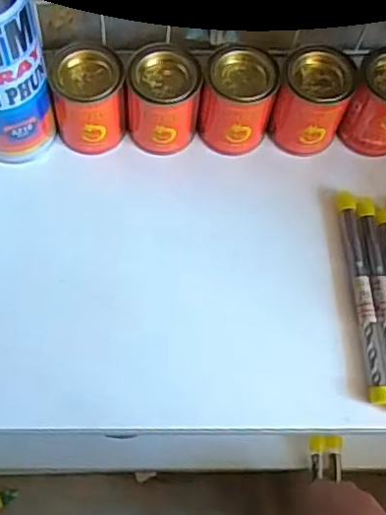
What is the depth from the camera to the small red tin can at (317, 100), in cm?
48.7
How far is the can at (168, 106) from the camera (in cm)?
48.3
